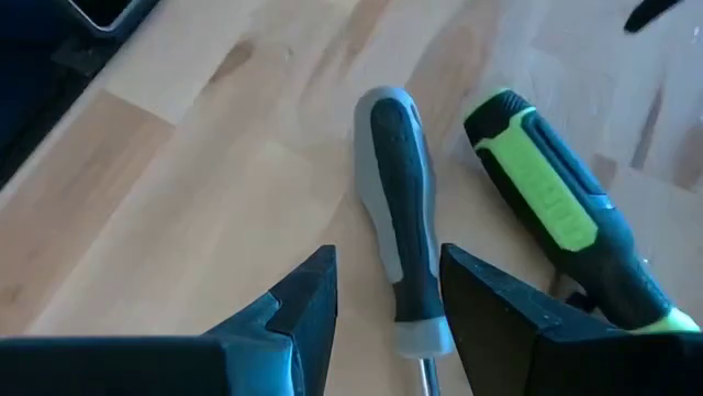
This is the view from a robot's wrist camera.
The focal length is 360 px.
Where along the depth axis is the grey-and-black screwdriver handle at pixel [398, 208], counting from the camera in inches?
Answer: 5.0 in.
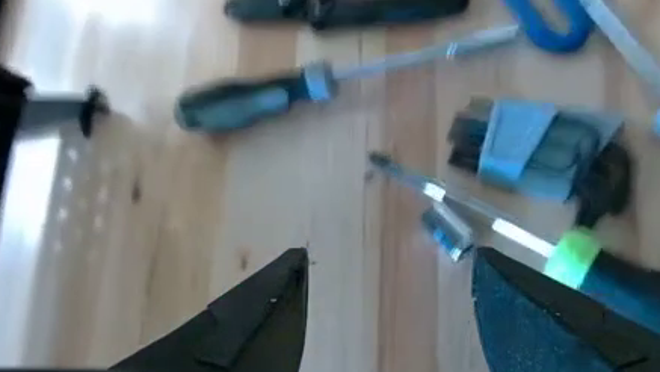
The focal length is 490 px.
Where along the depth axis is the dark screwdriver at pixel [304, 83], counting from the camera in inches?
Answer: 10.7 in.
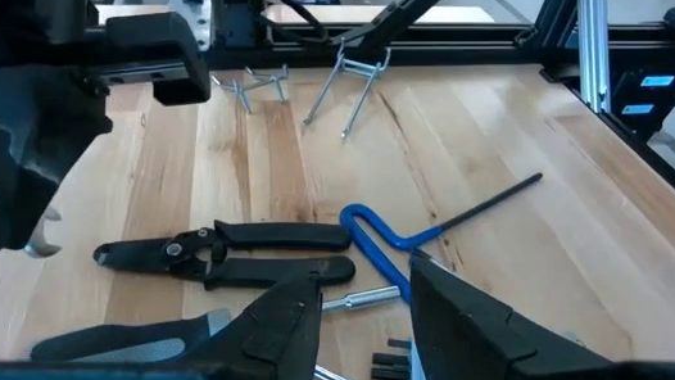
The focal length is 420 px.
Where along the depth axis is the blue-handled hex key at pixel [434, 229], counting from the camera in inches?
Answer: 11.7 in.
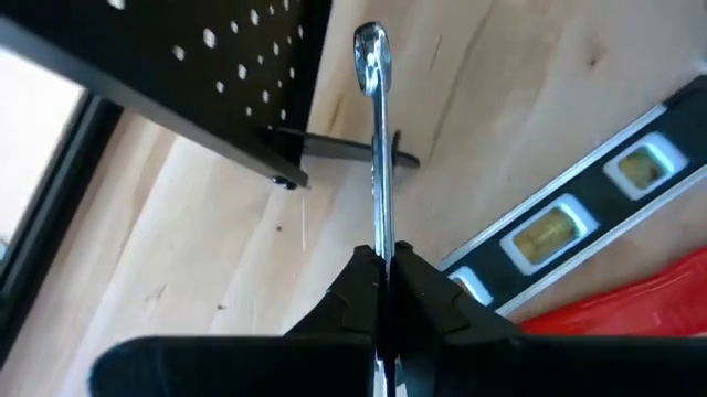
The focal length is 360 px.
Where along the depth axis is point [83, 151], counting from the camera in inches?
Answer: 10.3 in.
